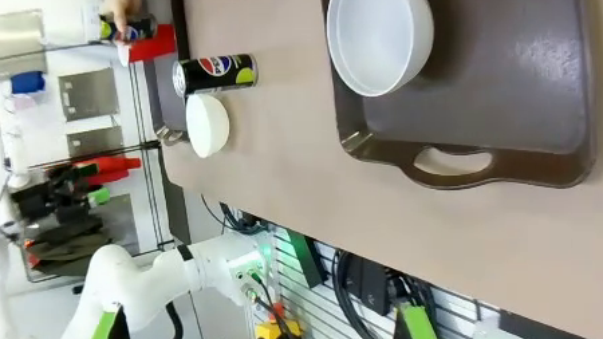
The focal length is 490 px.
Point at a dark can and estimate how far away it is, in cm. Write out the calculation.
Pixel: (217, 73)
Edges: (173, 79), (256, 68)
Size in the image = √((256 - 173)² + (79 - 68)²) = 84 px
True size ≈ 12.3 cm
Depth = focal length · true size / size in the image = 490 · 12.3 / 84 = 71.8 cm
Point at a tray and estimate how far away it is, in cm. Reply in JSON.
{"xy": [500, 90], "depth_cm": 34.3}
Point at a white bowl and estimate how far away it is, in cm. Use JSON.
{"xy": [378, 14], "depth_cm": 42.4}
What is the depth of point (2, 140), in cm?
389.6
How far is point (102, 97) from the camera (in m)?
4.263
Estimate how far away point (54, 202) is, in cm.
78.8
